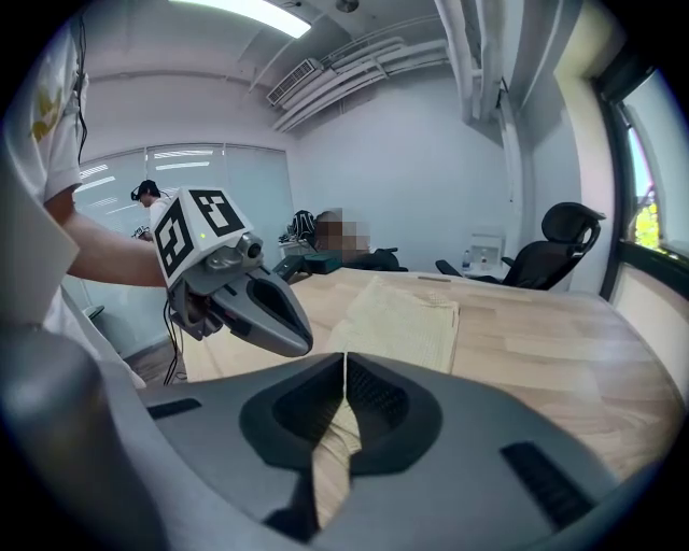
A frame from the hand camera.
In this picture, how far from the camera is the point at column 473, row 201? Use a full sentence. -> Along the camera's viewing axis, the point at column 473, row 201 is 135.1 centimeters out.
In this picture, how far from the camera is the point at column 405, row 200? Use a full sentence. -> Along the camera's viewing axis, the point at column 405, row 200 is 179.3 centimeters out.
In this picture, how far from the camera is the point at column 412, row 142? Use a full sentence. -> Along the camera's viewing axis, the point at column 412, row 142 is 151.2 centimeters out.
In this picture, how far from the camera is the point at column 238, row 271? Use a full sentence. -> Along the camera's viewing axis, the point at column 238, row 271 is 14.8 centimeters out.
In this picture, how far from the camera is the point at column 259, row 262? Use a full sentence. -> Along the camera's viewing axis, the point at column 259, row 262 is 18.6 centimeters out.
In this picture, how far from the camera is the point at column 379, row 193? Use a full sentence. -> Along the camera's viewing axis, the point at column 379, row 193 is 195.3 centimeters out.
